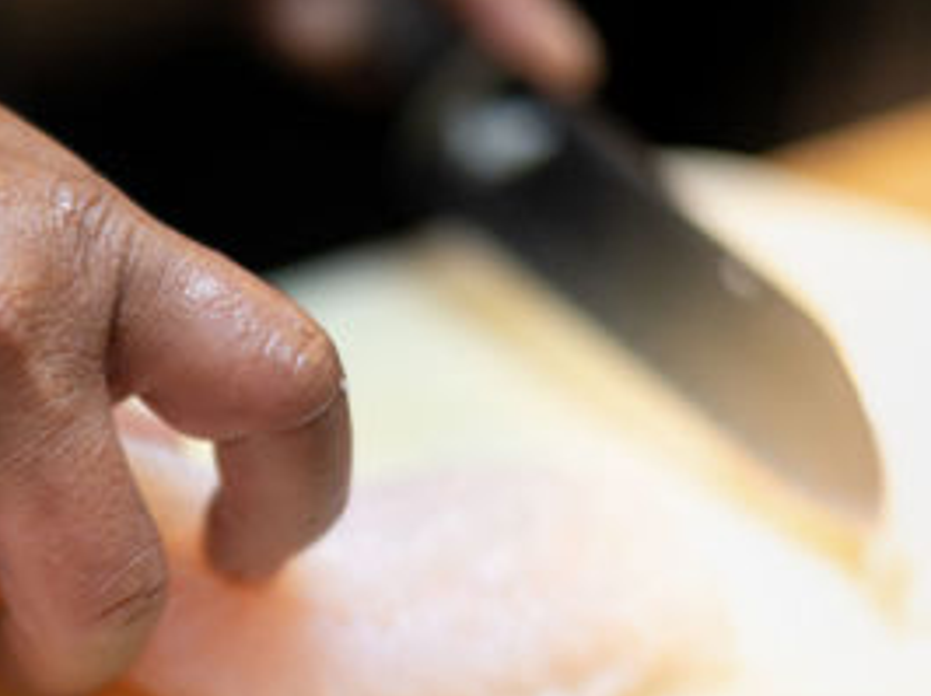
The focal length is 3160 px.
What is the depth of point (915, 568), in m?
0.585
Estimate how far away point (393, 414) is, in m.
0.667
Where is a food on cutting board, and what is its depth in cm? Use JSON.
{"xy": [320, 631], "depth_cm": 55.4}
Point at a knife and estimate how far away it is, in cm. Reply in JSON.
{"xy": [642, 271], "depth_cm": 66.7}
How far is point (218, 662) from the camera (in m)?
0.548
